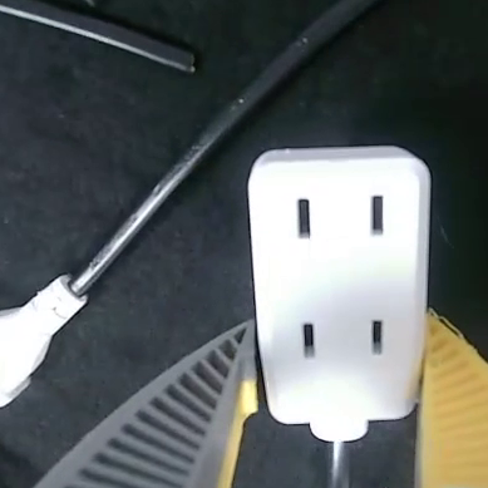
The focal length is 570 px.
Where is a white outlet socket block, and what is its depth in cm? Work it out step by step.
Location: (338, 213)
Edges: (255, 294), (427, 294)
Size in pixels = 427 - 255 = 172 px
Real size ~ 3.2 cm
Distance from the camera = focal length * real size / size in pixels = 570 * 3.2 / 172 = 10.6 cm
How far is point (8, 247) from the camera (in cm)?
15.4
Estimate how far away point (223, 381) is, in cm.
10.7
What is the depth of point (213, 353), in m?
0.11
